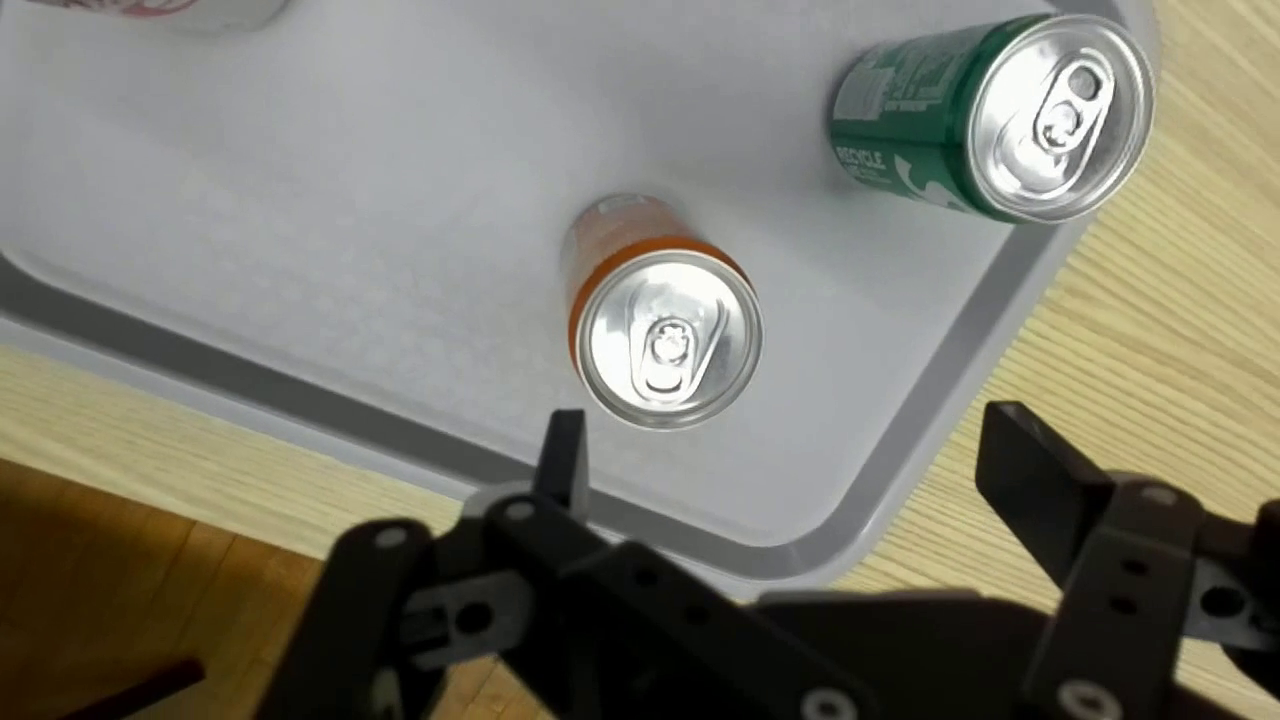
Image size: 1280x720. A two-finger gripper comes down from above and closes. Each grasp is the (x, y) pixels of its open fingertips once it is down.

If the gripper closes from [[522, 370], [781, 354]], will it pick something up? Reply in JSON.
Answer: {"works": true}

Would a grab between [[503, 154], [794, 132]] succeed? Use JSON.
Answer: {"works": false, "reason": "misses"}

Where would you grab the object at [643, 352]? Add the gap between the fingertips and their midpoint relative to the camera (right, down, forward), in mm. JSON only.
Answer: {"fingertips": [[545, 363], [763, 256]], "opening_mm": 77, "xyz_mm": [2, -13, 231]}

